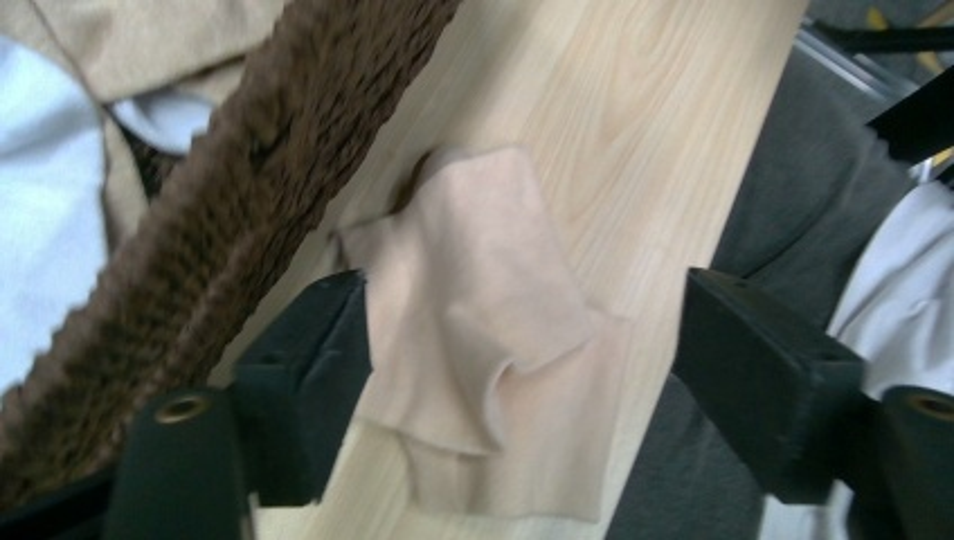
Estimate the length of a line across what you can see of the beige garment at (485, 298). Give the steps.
Actual size ≈ 12.7 cm
Edge pixels: (473, 159), (505, 513)
Size in pixels = √((505 − 473)² + (513 − 159)²) = 355 px
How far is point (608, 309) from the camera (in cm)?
21.1
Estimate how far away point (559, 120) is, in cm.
21.8
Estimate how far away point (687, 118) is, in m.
0.236
